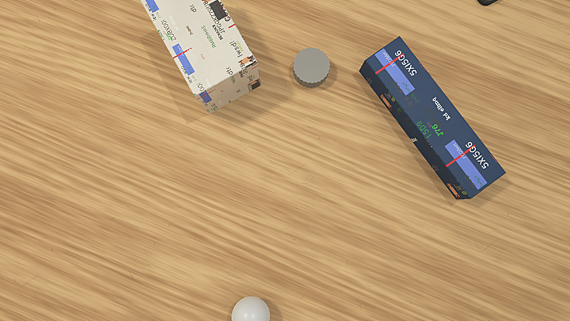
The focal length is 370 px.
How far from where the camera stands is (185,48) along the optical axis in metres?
0.367

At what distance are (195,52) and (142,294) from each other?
0.875 feet

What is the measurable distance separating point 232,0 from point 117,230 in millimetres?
302

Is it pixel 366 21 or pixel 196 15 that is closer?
pixel 196 15

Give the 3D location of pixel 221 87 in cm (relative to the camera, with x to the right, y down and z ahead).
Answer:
(-6.4, -7.4, 37.8)

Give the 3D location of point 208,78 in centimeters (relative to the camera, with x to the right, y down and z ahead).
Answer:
(-7.4, -8.0, 36.3)

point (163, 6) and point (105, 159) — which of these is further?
point (105, 159)

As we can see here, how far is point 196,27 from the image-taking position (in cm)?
37.0

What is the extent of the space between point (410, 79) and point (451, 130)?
0.227 feet

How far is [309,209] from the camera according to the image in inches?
16.54

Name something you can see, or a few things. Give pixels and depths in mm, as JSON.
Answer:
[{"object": "box", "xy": [430, 120], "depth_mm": 396}, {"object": "cap", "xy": [311, 67], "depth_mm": 421}]

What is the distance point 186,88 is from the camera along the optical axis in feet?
1.434

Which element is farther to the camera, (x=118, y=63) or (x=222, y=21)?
(x=118, y=63)

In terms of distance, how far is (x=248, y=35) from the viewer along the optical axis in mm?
445

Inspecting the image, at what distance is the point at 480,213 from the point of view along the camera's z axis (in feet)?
1.377

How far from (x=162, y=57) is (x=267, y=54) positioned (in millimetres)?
125

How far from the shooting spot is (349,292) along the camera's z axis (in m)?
0.410

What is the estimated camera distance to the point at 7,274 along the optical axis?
41.2 centimetres
